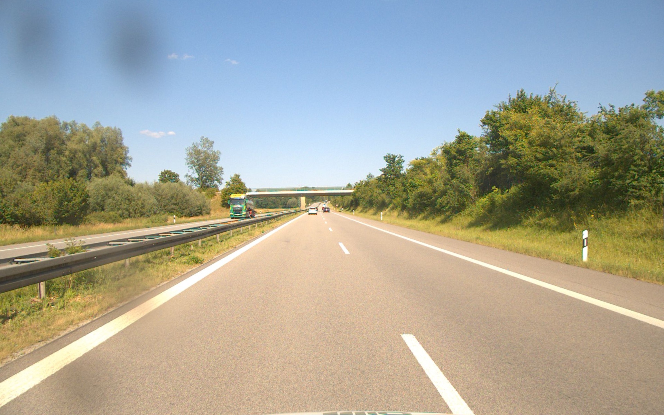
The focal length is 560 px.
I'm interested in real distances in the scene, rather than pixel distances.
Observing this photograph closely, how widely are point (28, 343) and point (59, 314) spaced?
1471 mm

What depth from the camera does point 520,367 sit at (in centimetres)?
549

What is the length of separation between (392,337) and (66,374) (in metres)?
3.45

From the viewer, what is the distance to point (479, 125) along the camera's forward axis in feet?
144

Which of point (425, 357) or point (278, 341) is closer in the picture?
point (425, 357)

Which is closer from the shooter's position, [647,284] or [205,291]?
[205,291]

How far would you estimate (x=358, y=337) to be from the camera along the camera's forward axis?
6608 mm

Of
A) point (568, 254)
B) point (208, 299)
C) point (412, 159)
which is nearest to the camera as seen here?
point (208, 299)

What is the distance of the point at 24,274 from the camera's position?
295 inches

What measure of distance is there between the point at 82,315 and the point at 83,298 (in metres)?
1.26

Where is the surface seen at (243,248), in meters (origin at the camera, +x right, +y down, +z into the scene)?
(-3.42, 1.53, 20.32)

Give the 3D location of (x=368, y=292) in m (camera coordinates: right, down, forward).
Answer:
(0.56, 1.53, 10.09)

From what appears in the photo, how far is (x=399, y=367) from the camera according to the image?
5411 mm

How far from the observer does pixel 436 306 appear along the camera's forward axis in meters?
8.59

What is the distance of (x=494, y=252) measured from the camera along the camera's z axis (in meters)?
19.2

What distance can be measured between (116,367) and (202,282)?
616 centimetres

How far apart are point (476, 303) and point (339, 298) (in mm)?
2237

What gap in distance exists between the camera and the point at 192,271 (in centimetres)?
1303

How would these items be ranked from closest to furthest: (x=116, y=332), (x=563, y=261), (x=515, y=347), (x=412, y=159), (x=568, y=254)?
(x=515, y=347)
(x=116, y=332)
(x=563, y=261)
(x=568, y=254)
(x=412, y=159)

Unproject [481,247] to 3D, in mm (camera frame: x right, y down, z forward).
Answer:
(5749, 1638, 22339)

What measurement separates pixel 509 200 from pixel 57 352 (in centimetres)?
3148

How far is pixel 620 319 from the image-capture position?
7.79m

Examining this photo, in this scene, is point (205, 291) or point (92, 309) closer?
point (92, 309)
